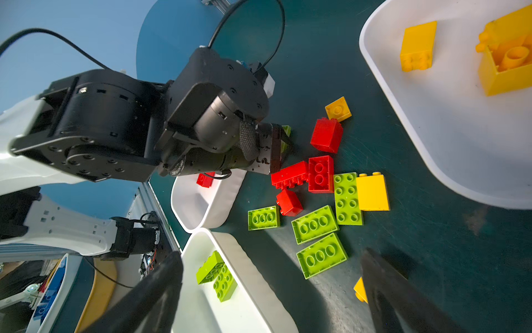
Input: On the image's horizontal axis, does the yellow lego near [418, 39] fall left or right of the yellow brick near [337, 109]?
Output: right
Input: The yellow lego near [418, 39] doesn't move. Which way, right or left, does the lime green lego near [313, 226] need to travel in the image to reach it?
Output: right
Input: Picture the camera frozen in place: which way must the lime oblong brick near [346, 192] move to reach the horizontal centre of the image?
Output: left
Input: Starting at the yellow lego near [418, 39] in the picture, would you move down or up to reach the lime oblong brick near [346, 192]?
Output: down
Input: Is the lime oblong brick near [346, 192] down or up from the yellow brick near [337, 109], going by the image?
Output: down
